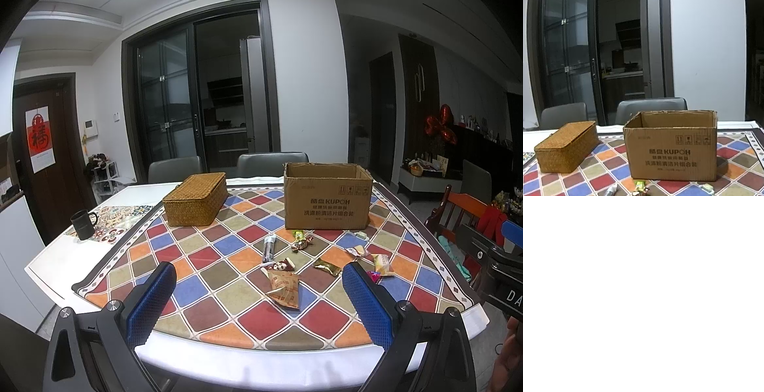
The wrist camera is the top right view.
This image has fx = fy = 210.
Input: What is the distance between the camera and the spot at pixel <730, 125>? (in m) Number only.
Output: 0.850
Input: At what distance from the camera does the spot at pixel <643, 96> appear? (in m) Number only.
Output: 3.809
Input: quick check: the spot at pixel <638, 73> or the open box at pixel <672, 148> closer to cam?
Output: open box at pixel <672, 148>
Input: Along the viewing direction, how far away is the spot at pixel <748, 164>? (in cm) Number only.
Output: 51.3
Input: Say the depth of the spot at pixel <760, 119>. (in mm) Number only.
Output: 2815
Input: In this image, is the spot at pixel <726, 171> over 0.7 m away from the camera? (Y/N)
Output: N
